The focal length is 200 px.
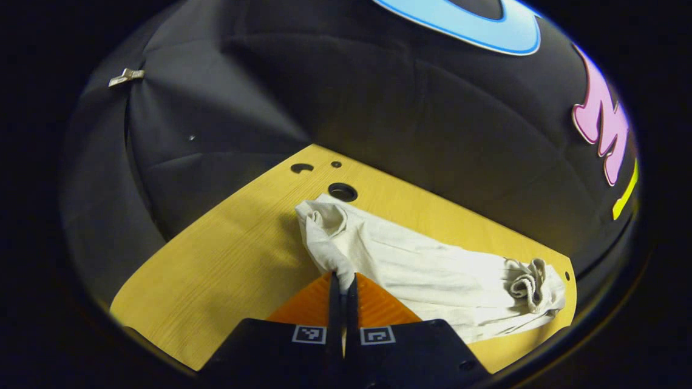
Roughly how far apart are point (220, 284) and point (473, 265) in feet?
1.177

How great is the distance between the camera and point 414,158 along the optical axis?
0.377 m

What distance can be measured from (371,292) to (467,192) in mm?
379

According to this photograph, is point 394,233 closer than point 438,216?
Yes

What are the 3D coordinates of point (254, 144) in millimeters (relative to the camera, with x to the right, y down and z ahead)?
(-236, -143, 443)

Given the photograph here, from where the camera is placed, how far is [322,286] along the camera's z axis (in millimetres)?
112

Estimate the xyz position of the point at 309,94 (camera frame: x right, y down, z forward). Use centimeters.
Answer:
(-7.4, -22.6, 33.7)

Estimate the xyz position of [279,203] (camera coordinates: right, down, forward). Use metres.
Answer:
(-0.104, 0.017, 0.290)

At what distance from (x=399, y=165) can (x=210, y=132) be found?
469 millimetres

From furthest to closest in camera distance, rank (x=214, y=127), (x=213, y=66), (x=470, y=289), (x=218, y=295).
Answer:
(x=214, y=127) > (x=213, y=66) > (x=470, y=289) > (x=218, y=295)

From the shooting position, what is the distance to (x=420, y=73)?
0.225 m

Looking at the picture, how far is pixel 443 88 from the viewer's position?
0.230 meters

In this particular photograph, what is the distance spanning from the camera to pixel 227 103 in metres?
0.342

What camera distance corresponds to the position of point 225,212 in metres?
0.242

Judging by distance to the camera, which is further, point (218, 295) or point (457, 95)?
point (457, 95)

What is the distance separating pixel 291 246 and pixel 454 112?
13.23 inches

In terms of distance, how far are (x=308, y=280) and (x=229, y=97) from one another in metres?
0.448

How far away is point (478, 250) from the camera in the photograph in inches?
11.78

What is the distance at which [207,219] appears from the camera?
0.219 meters

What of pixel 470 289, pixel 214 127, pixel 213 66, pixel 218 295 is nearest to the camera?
pixel 218 295

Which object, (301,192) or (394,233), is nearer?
(394,233)

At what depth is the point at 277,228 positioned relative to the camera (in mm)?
250

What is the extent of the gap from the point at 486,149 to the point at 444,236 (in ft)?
0.650
